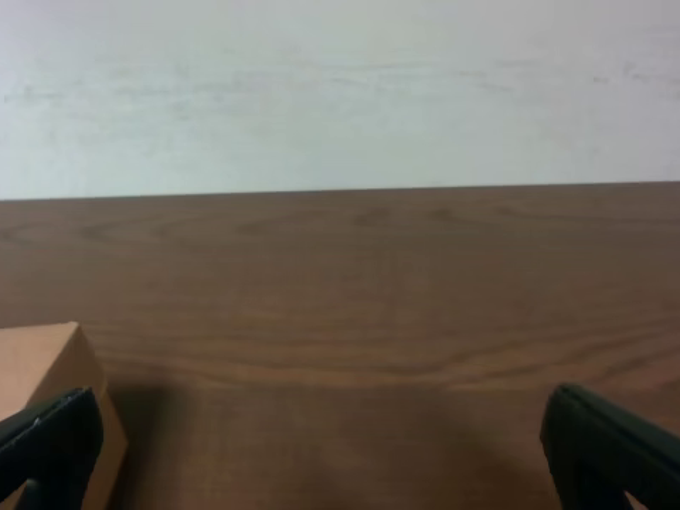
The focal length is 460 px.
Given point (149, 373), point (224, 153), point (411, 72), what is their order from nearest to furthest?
point (149, 373) < point (411, 72) < point (224, 153)

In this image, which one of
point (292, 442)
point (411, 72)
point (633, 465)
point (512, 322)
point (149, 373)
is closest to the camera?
point (633, 465)

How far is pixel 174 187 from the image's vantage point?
614 mm

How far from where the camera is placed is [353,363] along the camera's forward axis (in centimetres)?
34.2

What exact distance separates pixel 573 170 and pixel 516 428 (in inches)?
16.63

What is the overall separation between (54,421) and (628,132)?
0.664 meters

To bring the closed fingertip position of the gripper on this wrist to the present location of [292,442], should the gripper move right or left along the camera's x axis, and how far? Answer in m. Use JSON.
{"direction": "left", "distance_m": 0.025}

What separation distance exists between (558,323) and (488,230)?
0.159 metres

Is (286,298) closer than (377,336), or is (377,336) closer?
(377,336)

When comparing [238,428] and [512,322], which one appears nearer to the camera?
[238,428]

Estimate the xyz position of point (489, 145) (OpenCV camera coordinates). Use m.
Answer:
(0.186, -0.138, 0.584)

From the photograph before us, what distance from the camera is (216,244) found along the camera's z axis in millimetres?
502

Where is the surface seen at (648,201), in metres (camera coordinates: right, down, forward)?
(0.366, -0.063, 0.562)

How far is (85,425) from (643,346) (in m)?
0.382

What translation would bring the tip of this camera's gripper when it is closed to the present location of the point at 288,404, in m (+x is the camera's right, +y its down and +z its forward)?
(-0.030, 0.067, 0.215)

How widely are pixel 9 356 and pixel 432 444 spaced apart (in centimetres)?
23.5

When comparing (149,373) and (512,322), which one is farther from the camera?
(512,322)

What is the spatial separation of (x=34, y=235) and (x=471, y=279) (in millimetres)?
502

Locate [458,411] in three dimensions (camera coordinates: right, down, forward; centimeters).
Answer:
(7.7, 10.2, 30.3)

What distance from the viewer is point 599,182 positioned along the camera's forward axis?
0.609m

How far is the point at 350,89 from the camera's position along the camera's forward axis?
54.6 cm

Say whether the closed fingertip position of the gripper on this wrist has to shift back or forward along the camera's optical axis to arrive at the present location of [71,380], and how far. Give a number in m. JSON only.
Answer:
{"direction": "forward", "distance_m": 0.122}

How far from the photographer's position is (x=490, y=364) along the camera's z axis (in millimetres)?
338

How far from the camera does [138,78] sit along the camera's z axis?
1.770 ft

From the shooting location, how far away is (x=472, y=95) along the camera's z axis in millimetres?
552

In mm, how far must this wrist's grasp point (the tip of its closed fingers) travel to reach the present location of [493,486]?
209

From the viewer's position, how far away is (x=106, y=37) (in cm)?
51.5
